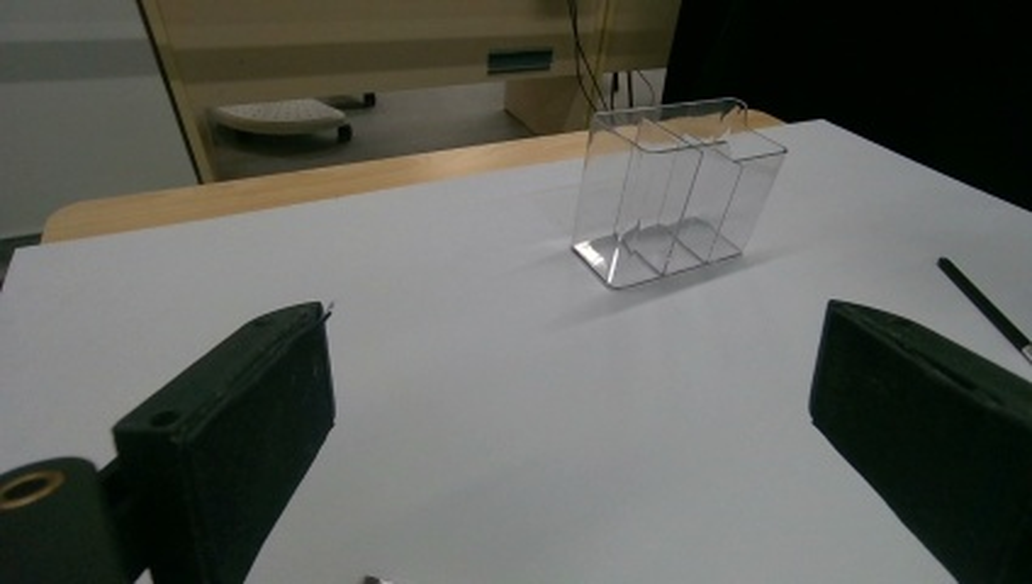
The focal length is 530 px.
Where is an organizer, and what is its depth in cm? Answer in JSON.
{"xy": [682, 169], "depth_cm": 31.0}
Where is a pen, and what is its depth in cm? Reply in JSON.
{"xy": [965, 285], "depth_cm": 39.0}
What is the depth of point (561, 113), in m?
1.874
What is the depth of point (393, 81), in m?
1.428
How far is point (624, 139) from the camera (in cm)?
30.2
